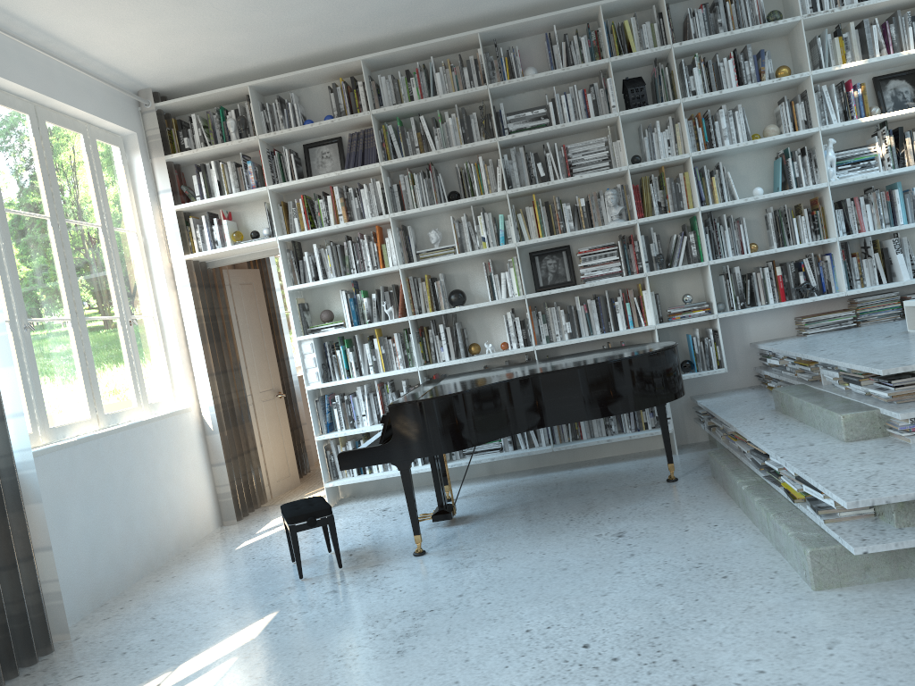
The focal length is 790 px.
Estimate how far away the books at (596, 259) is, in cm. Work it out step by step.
Opposite edges: (579, 261), (618, 256)
True size ≈ 27.6 cm
Size in pixels = √((618 - 579)² + (261 - 256)²) = 39 px
Distance = focal length × true size / size in pixels = 790 × 27.6 / 39 = 559.1 cm
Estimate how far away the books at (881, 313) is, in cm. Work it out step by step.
Opposite edges: (856, 314), (900, 313)
True size ≈ 30.9 cm
Size in pixels = √((900 - 856)² + (314 - 313)²) = 44 px
Distance = focal length × true size / size in pixels = 790 × 30.9 / 44 = 554.8 cm
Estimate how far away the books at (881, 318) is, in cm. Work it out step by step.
Opposite edges: (857, 321), (900, 315)
True size ≈ 30.0 cm
Size in pixels = √((900 - 857)² + (321 - 315)²) = 43 px
Distance = focal length × true size / size in pixels = 790 × 30.0 / 43 = 551.2 cm
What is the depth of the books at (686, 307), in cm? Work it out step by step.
Opposite edges: (667, 309), (710, 306)
True size ≈ 30.0 cm
Size in pixels = √((710 - 667)² + (309 - 306)²) = 43 px
Distance = focal length × true size / size in pixels = 790 × 30.0 / 43 = 551.2 cm
